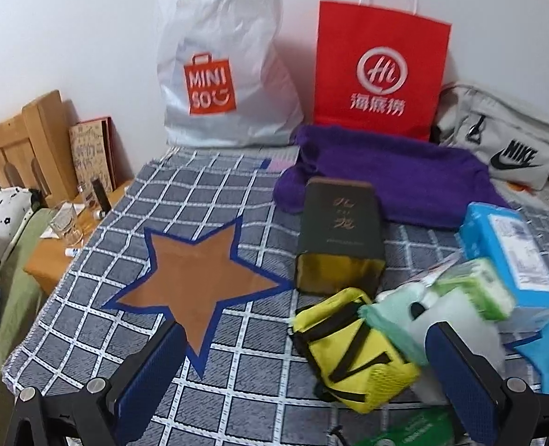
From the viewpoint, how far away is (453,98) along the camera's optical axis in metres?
0.44

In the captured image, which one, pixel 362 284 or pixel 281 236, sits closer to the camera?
pixel 362 284

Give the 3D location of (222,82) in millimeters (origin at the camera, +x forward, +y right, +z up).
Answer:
(396, -83, 214)

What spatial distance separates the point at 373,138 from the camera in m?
0.48

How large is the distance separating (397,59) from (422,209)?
0.27 meters

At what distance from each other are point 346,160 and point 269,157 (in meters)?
0.13

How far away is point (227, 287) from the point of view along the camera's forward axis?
28.2 cm

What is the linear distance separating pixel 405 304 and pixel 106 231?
36.1 centimetres

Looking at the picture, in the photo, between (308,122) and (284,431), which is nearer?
(284,431)

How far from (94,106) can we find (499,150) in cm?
99.9

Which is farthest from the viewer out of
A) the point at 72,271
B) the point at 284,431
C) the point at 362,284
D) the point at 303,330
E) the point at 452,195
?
the point at 452,195

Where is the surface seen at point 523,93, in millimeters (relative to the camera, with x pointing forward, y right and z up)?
(443, 586, 335)

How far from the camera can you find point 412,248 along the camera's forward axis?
1.043ft

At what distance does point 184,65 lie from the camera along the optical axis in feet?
1.29

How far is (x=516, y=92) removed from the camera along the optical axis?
0.45 metres

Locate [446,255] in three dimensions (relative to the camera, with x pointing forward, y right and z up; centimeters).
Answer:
(30.8, 21.2, -3.8)

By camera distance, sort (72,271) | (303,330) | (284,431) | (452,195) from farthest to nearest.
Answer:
1. (452,195)
2. (72,271)
3. (303,330)
4. (284,431)

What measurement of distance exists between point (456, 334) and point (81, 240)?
0.73 m

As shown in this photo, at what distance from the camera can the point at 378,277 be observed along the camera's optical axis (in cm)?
24.5

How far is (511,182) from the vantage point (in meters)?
0.46

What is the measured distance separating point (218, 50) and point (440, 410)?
50.5 centimetres

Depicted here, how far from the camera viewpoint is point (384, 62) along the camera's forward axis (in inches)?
15.96

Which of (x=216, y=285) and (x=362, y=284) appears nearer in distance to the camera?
(x=362, y=284)
